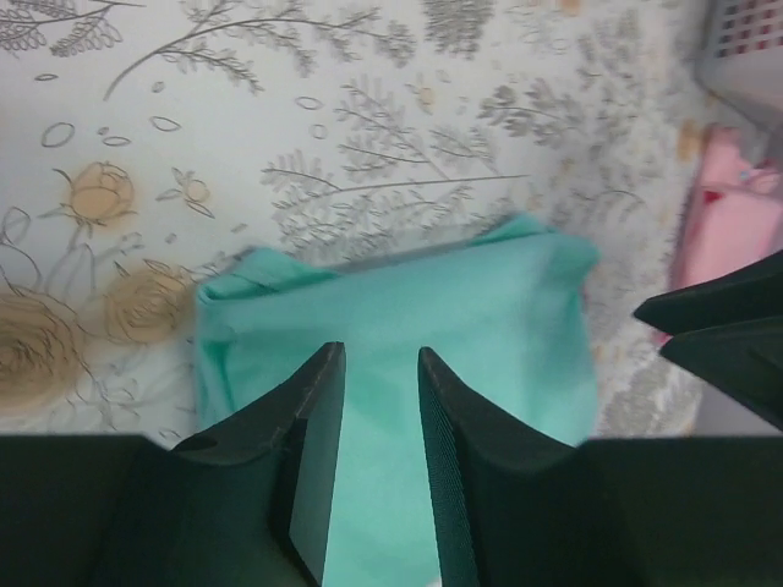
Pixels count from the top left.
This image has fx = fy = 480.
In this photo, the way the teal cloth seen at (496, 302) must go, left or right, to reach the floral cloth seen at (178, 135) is left.
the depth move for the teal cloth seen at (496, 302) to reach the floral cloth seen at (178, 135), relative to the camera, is closer
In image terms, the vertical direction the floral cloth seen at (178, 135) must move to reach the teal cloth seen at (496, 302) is down.
